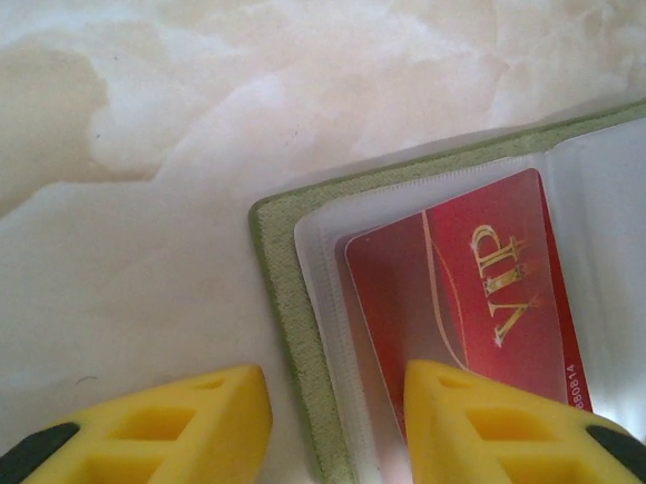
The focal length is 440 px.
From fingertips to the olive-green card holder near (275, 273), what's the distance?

0.026 m.

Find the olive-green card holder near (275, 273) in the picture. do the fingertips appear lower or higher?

Lower.

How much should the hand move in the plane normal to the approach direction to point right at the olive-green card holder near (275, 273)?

Left 0.011 m and up 0.022 m.

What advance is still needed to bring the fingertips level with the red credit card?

0.016 m.

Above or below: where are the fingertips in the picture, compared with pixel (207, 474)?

Above.

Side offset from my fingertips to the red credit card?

Right 0.031 m.

